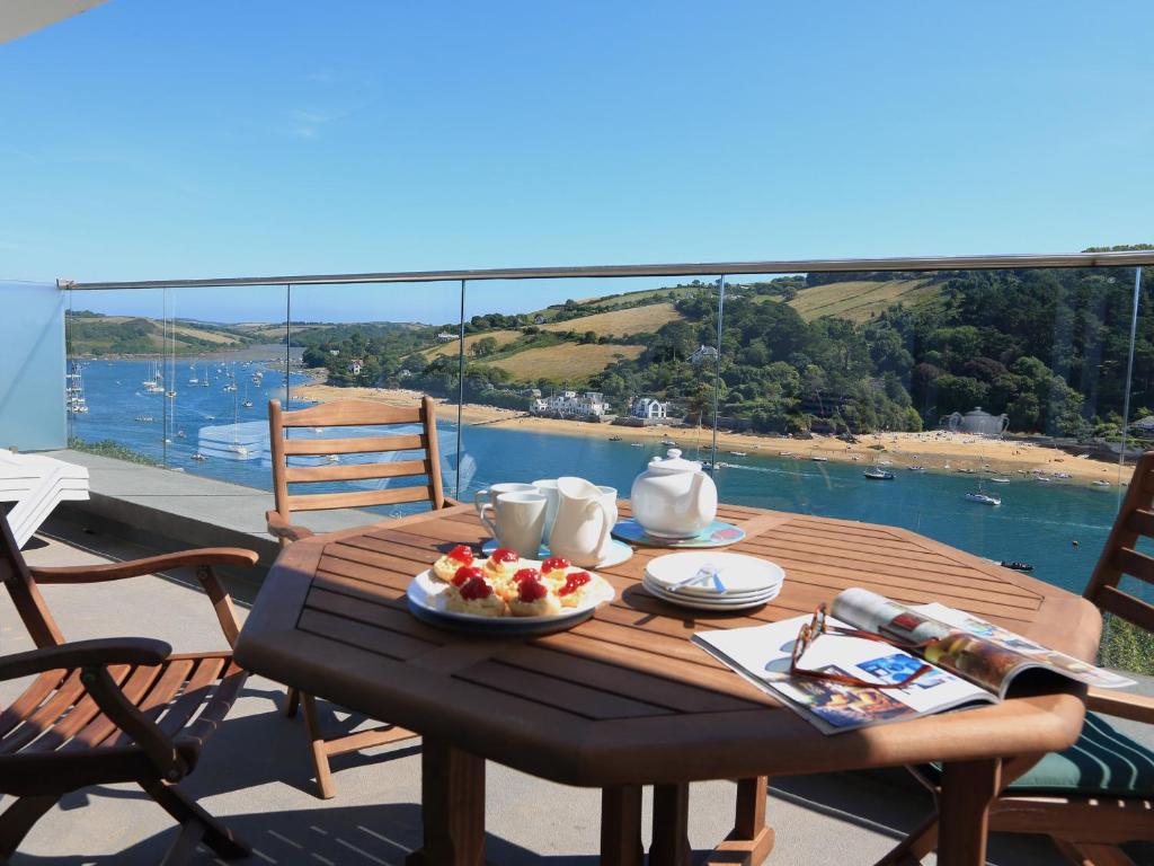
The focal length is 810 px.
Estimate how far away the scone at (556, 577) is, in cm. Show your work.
Opposite edges: (541, 562), (566, 581)
True span ≈ 4.3 cm
Span in the image = √((566 - 541)² + (581 - 562)²) = 31 px
Depth = focal length × true span / span in the image = 810 × 4.3 / 31 = 112.4 cm
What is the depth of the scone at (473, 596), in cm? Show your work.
Opposite edges: (447, 600), (507, 606)
True span ≈ 7.8 cm
Span in the image = √((507 - 447)² + (606 - 600)²) = 60 px
Depth = focal length × true span / span in the image = 810 × 7.8 / 60 = 105.3 cm
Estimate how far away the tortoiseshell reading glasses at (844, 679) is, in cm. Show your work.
Opposite edges: (802, 625), (908, 686)
True span ≈ 14.8 cm
Span in the image = √((908 - 802)² + (686 - 625)²) = 122 px
Depth = focal length × true span / span in the image = 810 × 14.8 / 122 = 98.3 cm
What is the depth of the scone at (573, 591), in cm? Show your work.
Opposite edges: (581, 570), (565, 607)
True span ≈ 5.6 cm
Span in the image = √((581 - 565)² + (607 - 570)²) = 40 px
Depth = focal length × true span / span in the image = 810 × 5.6 / 40 = 113.4 cm
